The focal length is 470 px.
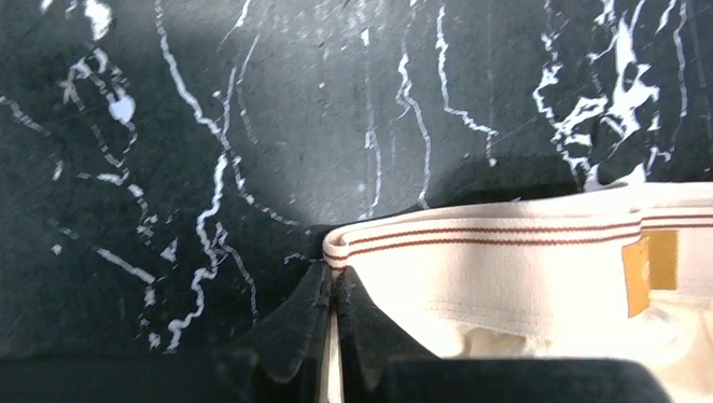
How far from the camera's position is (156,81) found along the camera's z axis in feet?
0.40

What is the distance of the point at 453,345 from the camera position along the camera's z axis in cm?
15.5

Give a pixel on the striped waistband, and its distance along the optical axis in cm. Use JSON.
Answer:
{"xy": [495, 238], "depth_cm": 14.0}

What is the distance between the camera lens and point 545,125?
160mm

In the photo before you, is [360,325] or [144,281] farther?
[144,281]

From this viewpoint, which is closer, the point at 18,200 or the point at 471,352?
the point at 18,200

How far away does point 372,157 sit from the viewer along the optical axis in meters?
0.14

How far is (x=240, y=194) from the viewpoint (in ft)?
0.44

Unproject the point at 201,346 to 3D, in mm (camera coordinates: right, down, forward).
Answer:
(-49, 46, 144)

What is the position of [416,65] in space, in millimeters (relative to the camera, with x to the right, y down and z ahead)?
(18, -41, 141)

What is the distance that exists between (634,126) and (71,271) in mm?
192

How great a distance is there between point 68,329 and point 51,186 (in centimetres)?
4.2

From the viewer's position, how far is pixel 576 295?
13.8 cm

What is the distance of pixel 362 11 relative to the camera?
13.2 centimetres

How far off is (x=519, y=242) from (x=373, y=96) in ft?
0.20

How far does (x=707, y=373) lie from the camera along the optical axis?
18.1cm

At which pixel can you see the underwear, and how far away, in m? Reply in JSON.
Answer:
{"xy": [539, 268], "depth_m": 0.138}

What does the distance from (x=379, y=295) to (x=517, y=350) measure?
4.8cm
